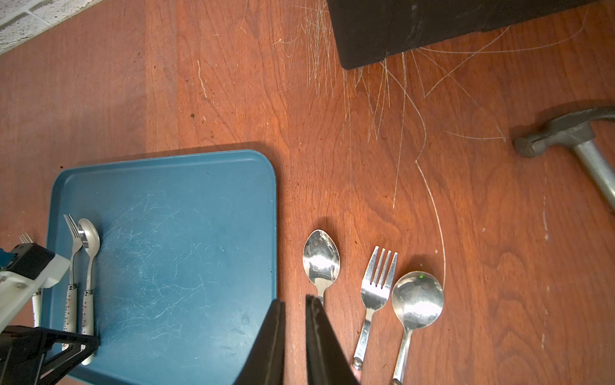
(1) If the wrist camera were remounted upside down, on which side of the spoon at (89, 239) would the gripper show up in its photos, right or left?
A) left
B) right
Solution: A
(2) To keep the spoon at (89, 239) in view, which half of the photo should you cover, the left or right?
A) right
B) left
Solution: A
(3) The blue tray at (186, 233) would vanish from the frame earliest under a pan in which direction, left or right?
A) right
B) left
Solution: A
